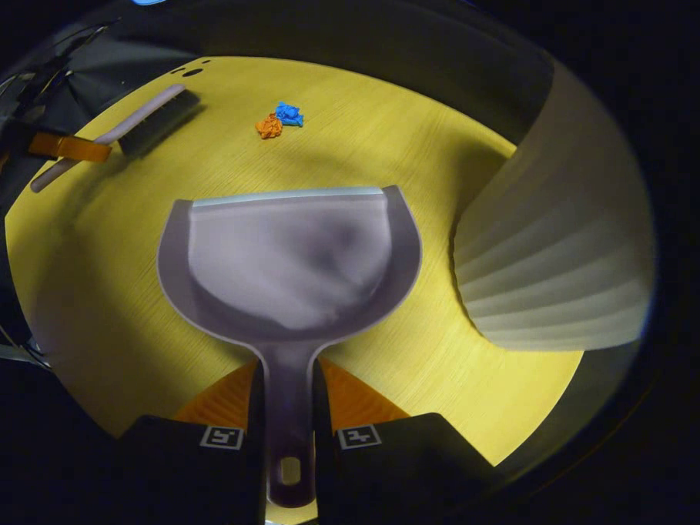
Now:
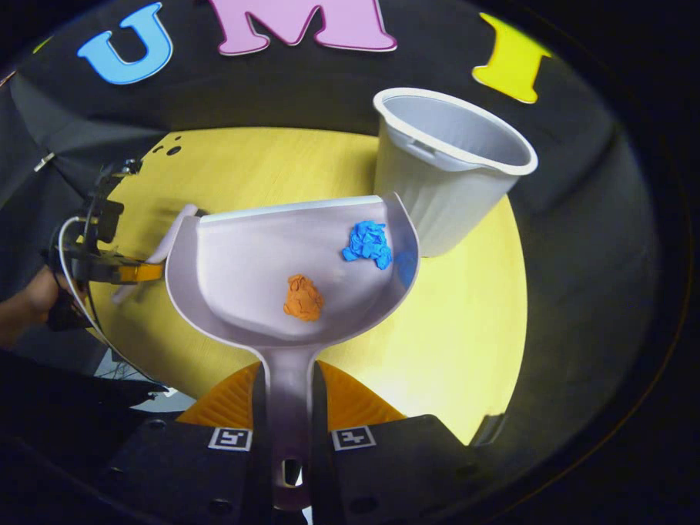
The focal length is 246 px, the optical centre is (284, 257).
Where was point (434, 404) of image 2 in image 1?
hidden
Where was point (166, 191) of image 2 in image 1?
hidden
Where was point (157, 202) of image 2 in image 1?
hidden
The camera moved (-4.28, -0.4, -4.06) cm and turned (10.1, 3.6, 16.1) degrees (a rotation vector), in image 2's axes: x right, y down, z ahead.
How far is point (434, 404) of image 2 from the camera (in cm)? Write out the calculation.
Same point in image 1: hidden, so can't triangulate
Depth ≈ 25.0 cm
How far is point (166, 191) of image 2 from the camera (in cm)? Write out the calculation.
Same point in image 1: hidden, so can't triangulate
Depth ≈ 53.1 cm
